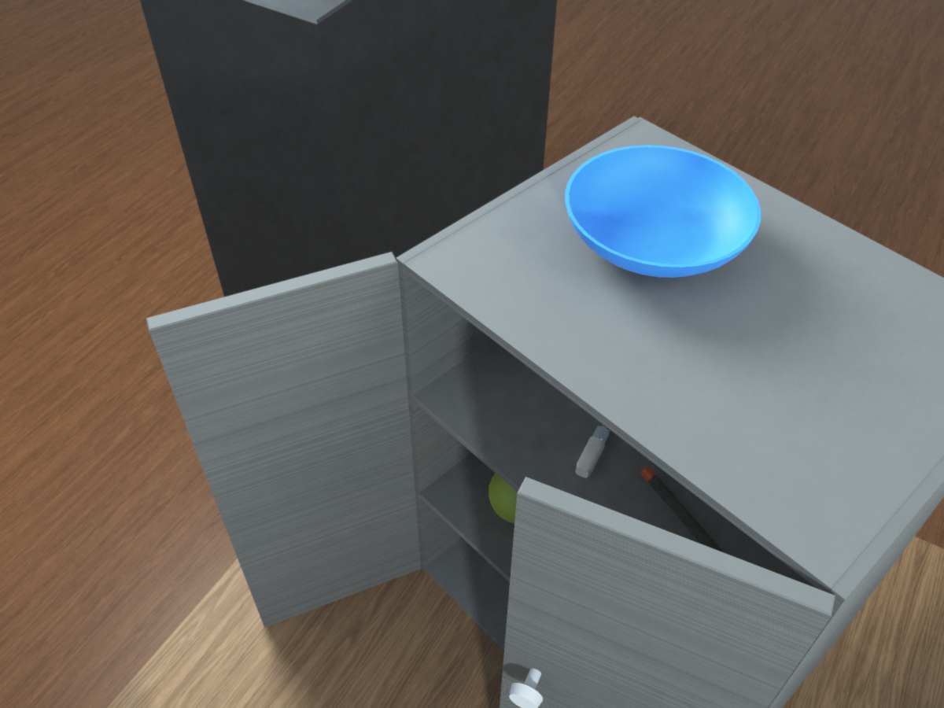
Tell me how far into the scene the bowl at (661,210) sits, measured from the camera. I need it in metres. Just the number.
0.729
Not the pixel distance, the real one: how far is the bowl at (661,210) from pixel (352,342) in metres? Just the number.
0.281
Are the camera and the plug at (592,451) separated by more than 1.5 m? Yes or no?
No.
Please give distance of pixel (588,424) from the plug at (592,451). I need it in metres. Just the number.
0.043
Depth of pixel (622,316) from the viewer in metres? Just the number.
0.651
Which is more close to camera, pixel (247,246) or pixel (352,342)?
pixel (352,342)
Distance of pixel (219,569) from the lens in metres? Just the number.
2.008
